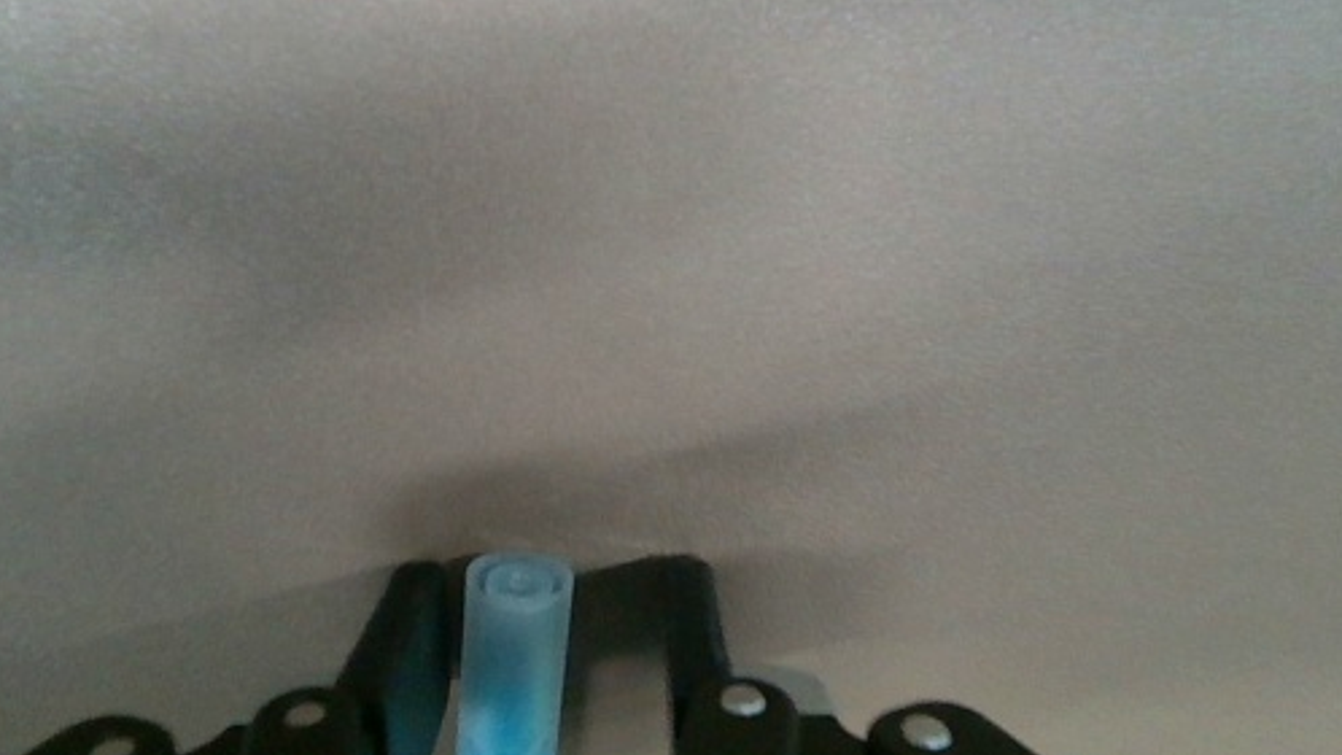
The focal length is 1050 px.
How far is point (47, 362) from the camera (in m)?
0.15
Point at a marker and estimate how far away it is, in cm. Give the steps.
Position in the image: (505, 667)
Endpoints: (458, 715), (560, 722)
Apparent span = √((560 - 458)² + (722 - 715)²) = 102 px
Actual span ≈ 1.4 cm
Distance = focal length · actual span / apparent span = 1050 · 1.4 / 102 = 14.4 cm
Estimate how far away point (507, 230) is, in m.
0.14
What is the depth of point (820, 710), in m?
0.17
